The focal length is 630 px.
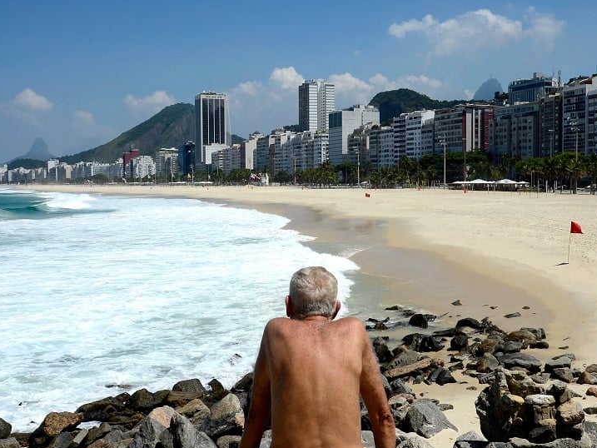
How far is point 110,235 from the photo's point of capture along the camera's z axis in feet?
106

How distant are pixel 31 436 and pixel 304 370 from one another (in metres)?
5.86

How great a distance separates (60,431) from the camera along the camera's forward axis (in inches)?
293

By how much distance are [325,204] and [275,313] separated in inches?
1931

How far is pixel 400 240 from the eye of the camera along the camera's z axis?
26.7 meters

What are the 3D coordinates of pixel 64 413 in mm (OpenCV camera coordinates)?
(-2855, 2320, 7814)

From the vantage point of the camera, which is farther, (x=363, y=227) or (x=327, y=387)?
(x=363, y=227)

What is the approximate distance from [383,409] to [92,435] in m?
5.16

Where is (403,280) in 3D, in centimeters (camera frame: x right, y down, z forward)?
(294, 157, 1745)

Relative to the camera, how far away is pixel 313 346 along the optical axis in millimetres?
2777

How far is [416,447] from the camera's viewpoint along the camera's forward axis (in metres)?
4.78

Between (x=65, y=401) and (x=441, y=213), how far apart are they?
35.4 meters

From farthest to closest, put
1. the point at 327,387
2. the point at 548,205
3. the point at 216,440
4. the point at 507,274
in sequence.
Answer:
the point at 548,205 → the point at 507,274 → the point at 216,440 → the point at 327,387

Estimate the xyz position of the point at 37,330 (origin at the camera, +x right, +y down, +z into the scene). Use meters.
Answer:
(-5.01, 2.05, 12.33)

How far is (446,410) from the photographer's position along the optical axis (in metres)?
7.49

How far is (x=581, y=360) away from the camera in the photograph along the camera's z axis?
923cm

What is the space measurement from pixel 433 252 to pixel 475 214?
61.0 feet

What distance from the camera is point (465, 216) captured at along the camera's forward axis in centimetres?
3820

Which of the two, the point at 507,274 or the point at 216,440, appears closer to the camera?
the point at 216,440

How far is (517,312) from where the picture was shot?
12943 mm

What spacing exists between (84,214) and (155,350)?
47823 millimetres

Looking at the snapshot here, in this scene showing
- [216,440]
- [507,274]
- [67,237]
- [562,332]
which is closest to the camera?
[216,440]

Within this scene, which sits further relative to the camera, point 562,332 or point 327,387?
point 562,332
